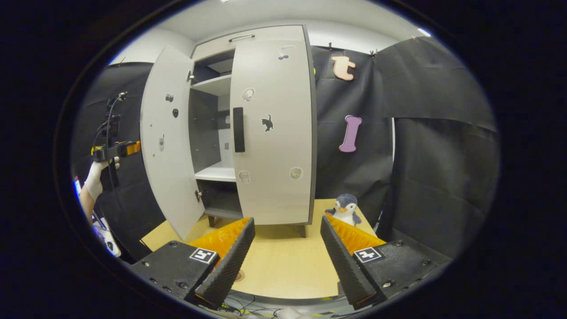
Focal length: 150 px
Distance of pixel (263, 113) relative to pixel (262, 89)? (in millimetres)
About 89 millimetres apart.

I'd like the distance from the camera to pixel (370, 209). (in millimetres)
About 957 millimetres.

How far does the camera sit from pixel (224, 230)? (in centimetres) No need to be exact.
Roughly 11 centimetres from the viewpoint.

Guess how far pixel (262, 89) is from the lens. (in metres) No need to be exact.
0.39 metres, roughly.

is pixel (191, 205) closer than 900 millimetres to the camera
Yes

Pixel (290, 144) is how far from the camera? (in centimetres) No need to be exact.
43 centimetres or so.

